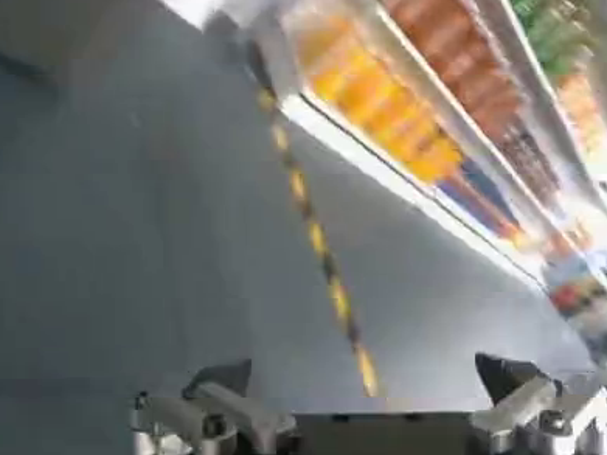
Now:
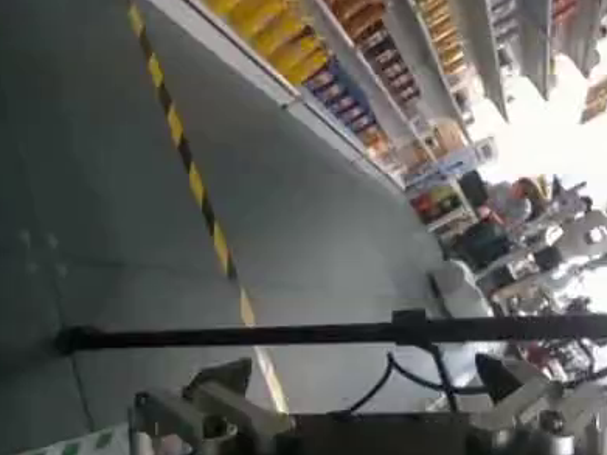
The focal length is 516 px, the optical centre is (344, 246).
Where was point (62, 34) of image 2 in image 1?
[217, 159]
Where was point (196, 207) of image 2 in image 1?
[337, 320]
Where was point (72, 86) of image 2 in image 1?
[224, 208]
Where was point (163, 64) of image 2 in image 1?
[306, 178]
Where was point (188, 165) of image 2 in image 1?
[330, 278]
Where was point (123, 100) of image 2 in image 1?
[269, 216]
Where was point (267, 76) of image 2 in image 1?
[402, 180]
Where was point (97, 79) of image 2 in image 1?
[246, 199]
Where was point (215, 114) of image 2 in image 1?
[353, 221]
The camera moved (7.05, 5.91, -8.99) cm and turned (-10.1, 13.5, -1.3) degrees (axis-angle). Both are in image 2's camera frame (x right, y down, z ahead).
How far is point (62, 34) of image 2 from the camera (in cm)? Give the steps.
Match in image 1: (217, 159)
Lens distortion: small
With the camera's turn undone = (217, 159) rotated by (10.1, -13.5, 1.3) degrees = (70, 43)
Parallax in y = 43 - 34 = 9 px, too small to triangulate
Depth ≈ 107.8 cm
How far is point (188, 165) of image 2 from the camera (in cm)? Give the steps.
Match in image 1: (330, 278)
Lens distortion: small
With the camera's turn undone = (330, 278) rotated by (10.1, -13.5, 1.3) degrees = (205, 184)
Parallax in y = 184 - 165 = 19 px
Pixels from centre = 184 - 246 = -62 px
Depth = (focal length × move down - pixels from centre × move ahead) / parallax = (516 × 5.91 - (-62) × (-8.99)) / 19 = (3049.56 - 557.38) / 19 = 2492.18 / 19 = 131.2 cm
